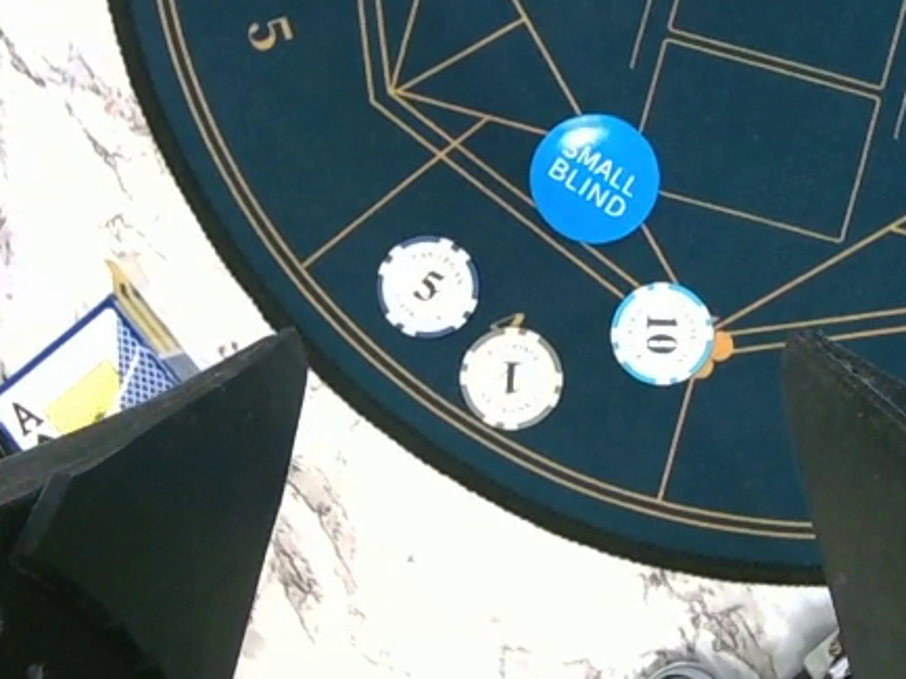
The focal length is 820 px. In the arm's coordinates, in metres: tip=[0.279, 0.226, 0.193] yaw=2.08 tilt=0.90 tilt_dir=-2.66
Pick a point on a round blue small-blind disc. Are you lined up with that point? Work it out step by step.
Round blue small-blind disc: at (595, 168)
Where the gripper would land if lowered straight down: (548, 307)
Error right in the image ≈ 0.019 m
Error up in the image ≈ 0.055 m
Image right, in the arm's axes = (cos(yaw), sin(yaw)) = (cos(2.08), sin(2.08)) = (-0.487, 0.873)
Image up, in the arm's axes = (-sin(yaw), cos(yaw)) = (-0.873, -0.487)
Move = error right × image right + error up × image up = 0.019 × (-0.487, 0.873) + 0.055 × (-0.873, -0.487) = (-0.057, -0.010) m
Goal = tip + move = (0.279, 0.226) + (-0.057, -0.010) = (0.222, 0.216) m
Distance to move = √((-0.057)² + (-0.010)²) = 0.058 m
Lined up (within 0.02 m)? 0.058 ≥ 0.02, so no
